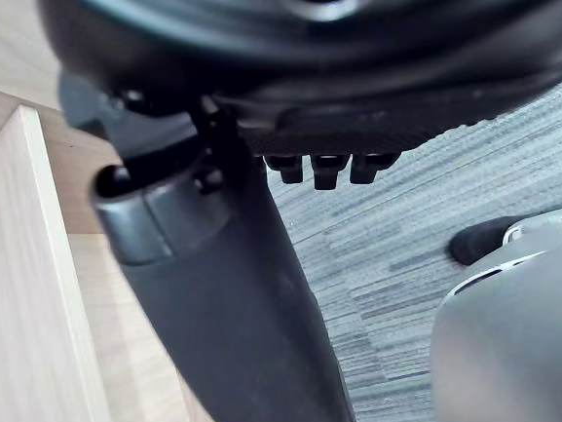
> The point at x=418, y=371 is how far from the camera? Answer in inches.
21.3 inches from the camera.
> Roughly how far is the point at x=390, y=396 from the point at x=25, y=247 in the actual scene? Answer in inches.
24.8 inches
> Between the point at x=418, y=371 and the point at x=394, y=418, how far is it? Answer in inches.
I'd say 4.3 inches.
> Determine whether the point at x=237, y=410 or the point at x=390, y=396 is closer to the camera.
The point at x=237, y=410 is nearer.
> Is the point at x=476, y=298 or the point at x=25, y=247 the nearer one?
Going with the point at x=476, y=298.
